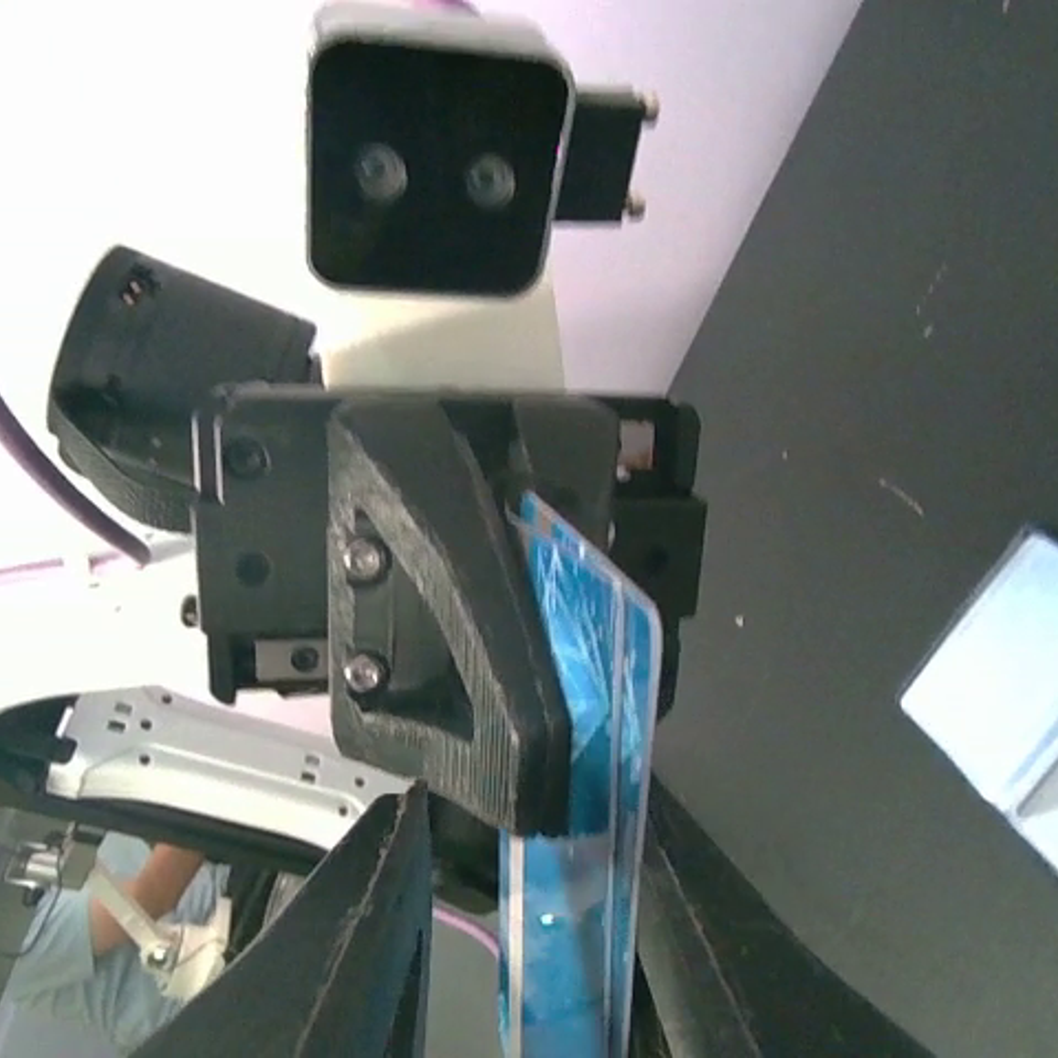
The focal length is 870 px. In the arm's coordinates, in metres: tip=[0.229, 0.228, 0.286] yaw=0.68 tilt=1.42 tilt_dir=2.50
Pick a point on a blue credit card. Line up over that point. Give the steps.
Blue credit card: pixel (567, 887)
Spot straight below the gripper: (523, 832)
Offset right in the image ~ 0.000 m
Offset up in the image ~ -0.005 m
Image right, in the arm's axes = (cos(yaw), sin(yaw)) = (cos(0.68), sin(0.68)) = (0.778, 0.629)
Image up, in the arm's axes = (-sin(yaw), cos(yaw)) = (-0.629, 0.778)
Move = offset right * image right + offset up * image up = 0.000 * (0.778, 0.629) + (-0.005) * (-0.629, 0.778) = (0.003, -0.004) m
New position = tip + move = (0.229, 0.228) + (0.003, -0.004) = (0.232, 0.224) m
Length of the move = sqrt(0.003**2 + (-0.004)**2) = 0.005 m
Lined up before the move (within 0.02 m)? 0.005 < 0.02, so yes
